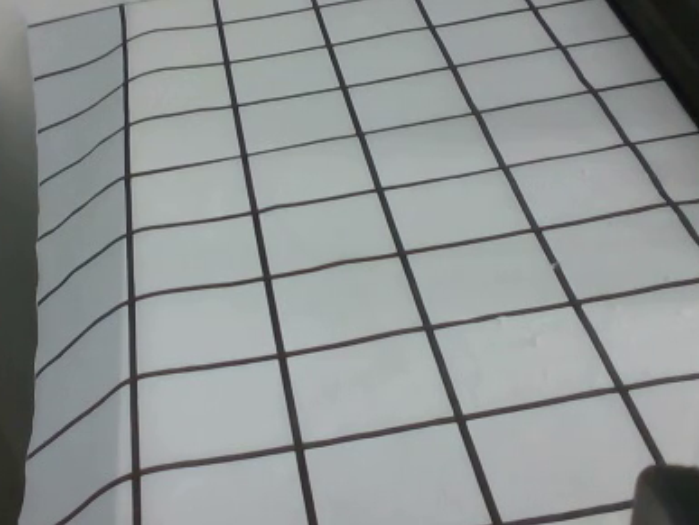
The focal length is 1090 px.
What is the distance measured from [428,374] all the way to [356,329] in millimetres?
28

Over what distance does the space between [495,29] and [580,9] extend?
0.121 ft

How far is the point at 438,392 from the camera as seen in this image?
0.311 m

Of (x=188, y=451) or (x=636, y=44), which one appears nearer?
(x=188, y=451)

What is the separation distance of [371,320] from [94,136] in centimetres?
14.9

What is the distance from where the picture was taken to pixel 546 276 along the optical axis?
348 mm

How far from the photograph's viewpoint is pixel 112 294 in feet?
1.127

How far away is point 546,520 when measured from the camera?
0.278 meters

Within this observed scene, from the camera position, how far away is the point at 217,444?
29.5 cm

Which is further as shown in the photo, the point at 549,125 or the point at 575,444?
the point at 549,125

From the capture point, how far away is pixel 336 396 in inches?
12.16

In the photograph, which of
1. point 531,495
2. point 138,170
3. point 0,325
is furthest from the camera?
point 0,325

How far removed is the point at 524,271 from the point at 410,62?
135 millimetres

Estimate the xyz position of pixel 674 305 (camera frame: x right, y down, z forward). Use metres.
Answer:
(0.097, 0.013, 0.337)

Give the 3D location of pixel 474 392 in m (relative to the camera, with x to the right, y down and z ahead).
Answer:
(0.035, 0.037, 0.310)

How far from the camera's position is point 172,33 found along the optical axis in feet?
1.562

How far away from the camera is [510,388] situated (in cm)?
31.1

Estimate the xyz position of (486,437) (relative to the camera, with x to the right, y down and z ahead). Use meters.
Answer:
(0.037, 0.047, 0.297)

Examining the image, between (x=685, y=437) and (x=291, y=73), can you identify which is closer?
(x=685, y=437)

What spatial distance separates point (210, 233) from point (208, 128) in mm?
66

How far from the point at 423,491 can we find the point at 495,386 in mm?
43

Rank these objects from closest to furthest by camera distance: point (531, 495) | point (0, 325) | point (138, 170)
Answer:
1. point (531, 495)
2. point (138, 170)
3. point (0, 325)

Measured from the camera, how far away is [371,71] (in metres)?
0.446
